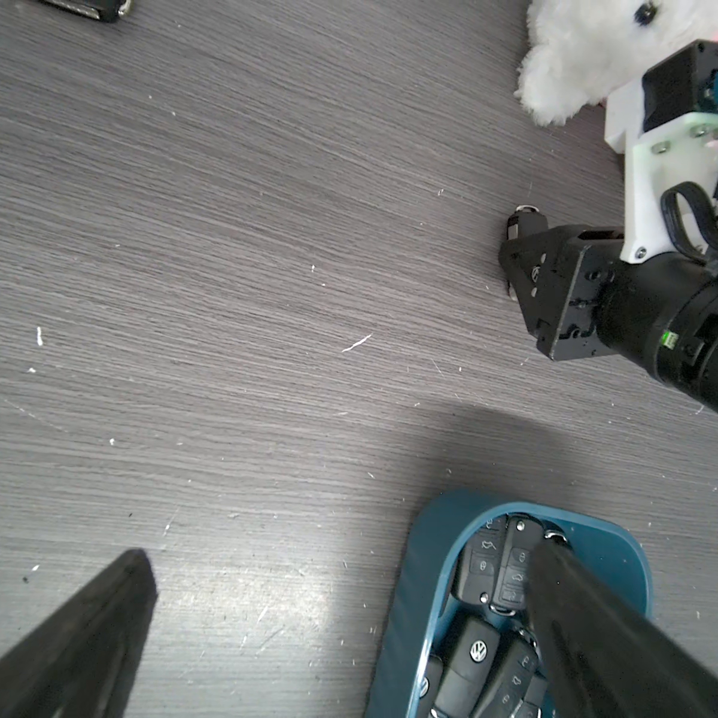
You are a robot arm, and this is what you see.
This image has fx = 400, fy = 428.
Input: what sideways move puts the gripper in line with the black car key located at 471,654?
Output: Right: 93 millimetres.
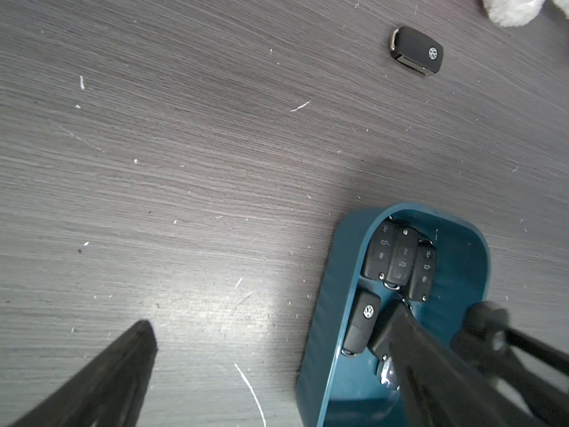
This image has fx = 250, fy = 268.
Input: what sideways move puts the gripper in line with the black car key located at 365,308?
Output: Right: 100 millimetres.
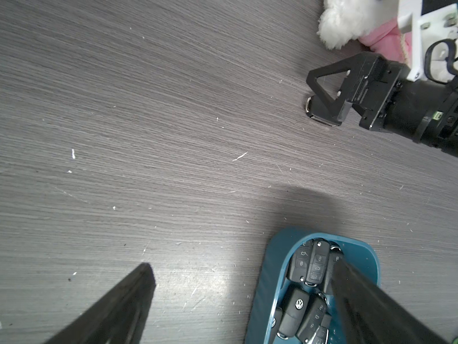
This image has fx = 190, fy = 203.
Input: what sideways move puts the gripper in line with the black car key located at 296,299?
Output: Right: 80 millimetres.
